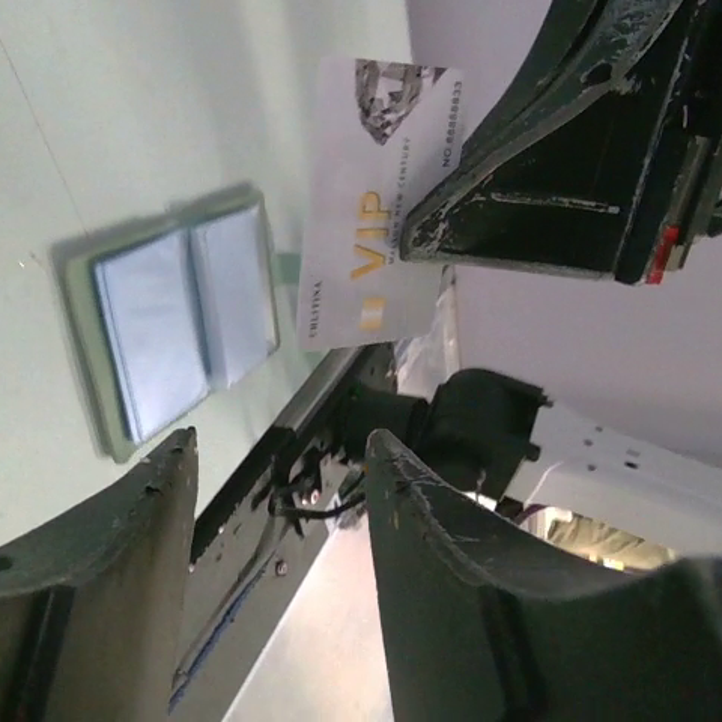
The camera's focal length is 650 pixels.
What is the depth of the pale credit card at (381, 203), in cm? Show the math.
Actual span ≈ 8.4 cm
Edges: (369, 343), (395, 63)
Apparent span = √((395 - 369)² + (343 - 63)²) = 281 px
Depth = focal length · actual span / apparent span = 650 · 8.4 / 281 = 19.4 cm
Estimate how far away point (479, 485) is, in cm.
44.7
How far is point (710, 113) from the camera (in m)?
0.20
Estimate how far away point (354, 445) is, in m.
0.51
